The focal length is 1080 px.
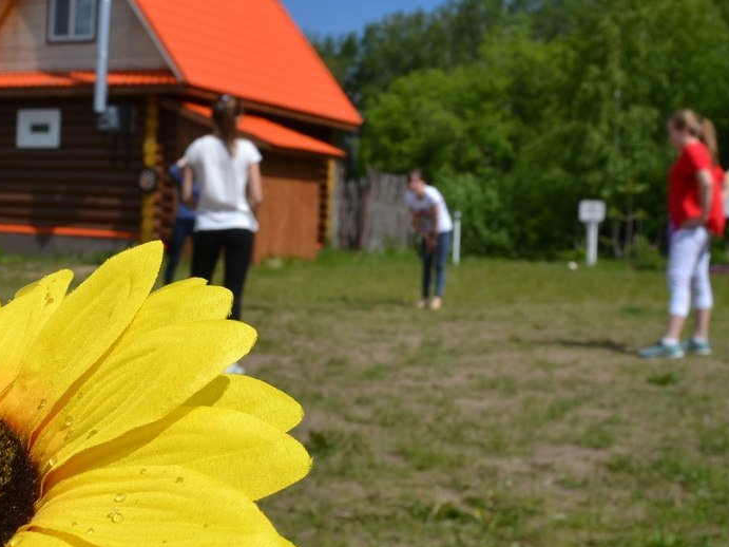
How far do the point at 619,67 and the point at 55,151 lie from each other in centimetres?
1837

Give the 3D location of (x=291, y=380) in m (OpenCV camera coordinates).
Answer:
(-0.51, 0.74, 7.54)

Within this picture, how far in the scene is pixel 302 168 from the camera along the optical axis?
874 inches

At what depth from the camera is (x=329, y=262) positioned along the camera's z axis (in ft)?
73.2

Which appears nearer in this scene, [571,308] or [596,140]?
[571,308]

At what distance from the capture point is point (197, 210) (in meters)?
6.80

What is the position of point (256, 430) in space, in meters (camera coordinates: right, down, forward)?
(-0.05, 0.08, 0.52)

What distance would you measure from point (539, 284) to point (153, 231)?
22.3ft

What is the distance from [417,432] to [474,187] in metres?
26.5

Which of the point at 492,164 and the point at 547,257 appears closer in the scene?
the point at 547,257

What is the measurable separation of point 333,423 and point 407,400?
949 millimetres

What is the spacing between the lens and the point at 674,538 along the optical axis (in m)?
4.02

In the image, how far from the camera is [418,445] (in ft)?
18.7

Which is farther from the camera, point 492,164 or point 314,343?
point 492,164

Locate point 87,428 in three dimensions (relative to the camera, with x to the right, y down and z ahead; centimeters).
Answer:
(-14, 8, 53)

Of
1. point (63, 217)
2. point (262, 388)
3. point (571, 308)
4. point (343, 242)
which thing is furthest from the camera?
point (343, 242)

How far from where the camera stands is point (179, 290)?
0.57m

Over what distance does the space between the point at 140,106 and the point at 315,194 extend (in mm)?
4807

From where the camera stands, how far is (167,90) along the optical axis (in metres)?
18.5

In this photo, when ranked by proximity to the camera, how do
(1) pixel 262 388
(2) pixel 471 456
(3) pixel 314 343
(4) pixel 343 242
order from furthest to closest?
(4) pixel 343 242 > (3) pixel 314 343 > (2) pixel 471 456 > (1) pixel 262 388

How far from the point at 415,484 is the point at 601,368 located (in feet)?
13.5

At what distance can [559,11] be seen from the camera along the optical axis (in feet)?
241

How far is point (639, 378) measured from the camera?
8.22 meters
